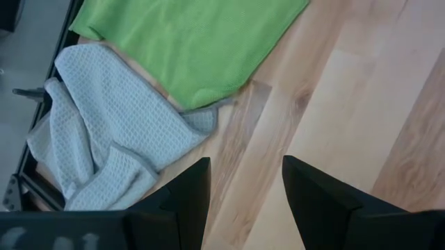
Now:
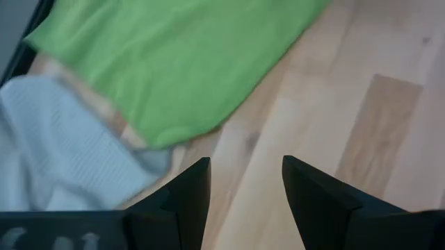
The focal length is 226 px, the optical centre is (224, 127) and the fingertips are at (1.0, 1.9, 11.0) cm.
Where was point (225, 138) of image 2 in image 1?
[273, 95]
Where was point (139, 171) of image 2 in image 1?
[185, 133]
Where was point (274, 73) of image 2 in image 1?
[328, 22]
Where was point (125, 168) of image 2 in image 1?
[172, 130]
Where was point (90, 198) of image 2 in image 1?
[142, 159]
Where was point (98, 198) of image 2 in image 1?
[150, 158]
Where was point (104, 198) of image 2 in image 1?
[155, 158]
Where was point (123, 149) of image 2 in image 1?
[169, 111]
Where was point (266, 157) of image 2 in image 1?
[319, 116]
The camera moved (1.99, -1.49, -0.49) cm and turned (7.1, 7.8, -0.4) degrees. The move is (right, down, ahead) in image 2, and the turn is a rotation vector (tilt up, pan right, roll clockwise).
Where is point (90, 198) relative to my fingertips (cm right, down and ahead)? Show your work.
In image 1: (142, 159)
Lens distortion: small, but the point shifts too little to triangulate reliably
Depth by eye: about 28.5 cm
Right of the camera: about -17.2 cm
Down from the camera: about 9.1 cm
From the fingertips = (right, down, depth) - fingertips = (-17.2, 9.1, 28.5) - (1.0, 1.9, 11.0) = (-18.2, 7.2, 17.5) cm
Would closing now pinch that exact spot? no
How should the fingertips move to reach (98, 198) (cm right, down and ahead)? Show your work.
In image 1: (150, 158)
Lens distortion: small, but the point shifts too little to triangulate reliably
Depth by eye: about 28.4 cm
Right of the camera: about -16.0 cm
Down from the camera: about 9.0 cm
From the fingertips = (right, down, depth) - fingertips = (-16.0, 9.0, 28.4) - (1.0, 1.9, 11.0) = (-17.0, 7.1, 17.4) cm
Would closing now pinch that exact spot? no
